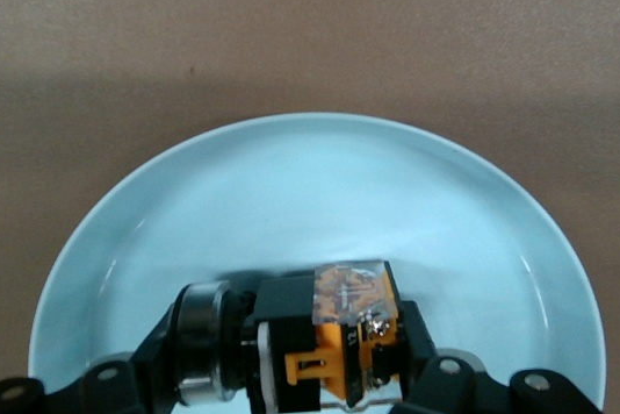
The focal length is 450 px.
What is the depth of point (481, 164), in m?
0.135
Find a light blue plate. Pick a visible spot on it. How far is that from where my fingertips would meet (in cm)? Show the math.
Where the fingertips would meet: pixel (295, 319), depth ≈ 16.4 cm
Light blue plate: pixel (278, 193), depth ≈ 15.0 cm
Ahead = object depth - fingertip depth = 15.0 - 16.4 = -1.4 cm
Right of the fingertips ≈ -0.5 cm
Down from the fingertips ≈ -4.7 cm
Total distance = √(ahead² + right² + down²) = √((-1.4)² + (-0.5)² + (-4.7)²) = 4.9 cm
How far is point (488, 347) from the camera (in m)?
0.161
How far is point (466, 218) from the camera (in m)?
0.151
